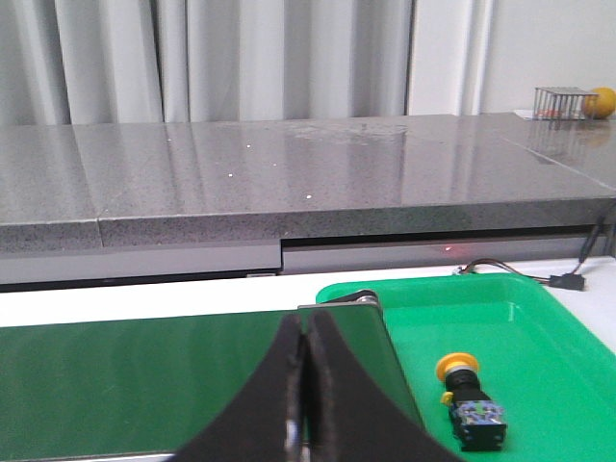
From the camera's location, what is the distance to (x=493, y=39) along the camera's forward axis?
1.113 metres

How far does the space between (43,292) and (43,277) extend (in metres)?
0.020

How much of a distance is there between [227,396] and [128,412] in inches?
2.65

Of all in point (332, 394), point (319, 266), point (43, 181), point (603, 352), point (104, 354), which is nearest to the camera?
point (332, 394)

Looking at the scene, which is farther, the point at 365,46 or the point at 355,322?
the point at 365,46

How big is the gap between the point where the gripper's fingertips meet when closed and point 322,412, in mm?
41

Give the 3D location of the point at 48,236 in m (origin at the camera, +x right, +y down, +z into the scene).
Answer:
(-0.305, 0.020, 0.568)

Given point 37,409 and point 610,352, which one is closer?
point 37,409

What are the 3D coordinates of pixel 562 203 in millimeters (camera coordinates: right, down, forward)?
(333, -21, 617)

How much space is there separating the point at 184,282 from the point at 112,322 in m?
0.197

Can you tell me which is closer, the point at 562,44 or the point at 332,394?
the point at 332,394

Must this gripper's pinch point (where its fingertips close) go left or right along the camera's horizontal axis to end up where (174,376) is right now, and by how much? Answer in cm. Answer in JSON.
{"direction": "left", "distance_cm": 10.2}

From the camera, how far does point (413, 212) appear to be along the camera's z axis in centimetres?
60.1

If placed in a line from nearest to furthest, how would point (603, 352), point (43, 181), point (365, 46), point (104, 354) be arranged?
point (104, 354)
point (603, 352)
point (43, 181)
point (365, 46)

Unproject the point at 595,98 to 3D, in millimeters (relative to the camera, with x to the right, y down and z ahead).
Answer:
(649, -271, 1068)

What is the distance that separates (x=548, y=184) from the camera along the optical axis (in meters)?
0.671

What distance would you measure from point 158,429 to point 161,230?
11.87 inches

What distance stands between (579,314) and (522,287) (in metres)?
0.067

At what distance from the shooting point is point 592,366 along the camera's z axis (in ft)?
1.438

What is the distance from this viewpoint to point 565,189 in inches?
25.55

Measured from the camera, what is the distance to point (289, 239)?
62.1 centimetres

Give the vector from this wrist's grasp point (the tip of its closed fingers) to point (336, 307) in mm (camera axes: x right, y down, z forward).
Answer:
(26, 50, 324)

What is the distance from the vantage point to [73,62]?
1.066 meters

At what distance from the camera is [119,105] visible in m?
1.115

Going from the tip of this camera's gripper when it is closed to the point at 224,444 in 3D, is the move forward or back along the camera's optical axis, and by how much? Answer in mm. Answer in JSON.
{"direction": "back", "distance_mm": 52}

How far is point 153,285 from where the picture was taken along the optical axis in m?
0.614

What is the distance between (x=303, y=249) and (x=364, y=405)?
0.557 meters
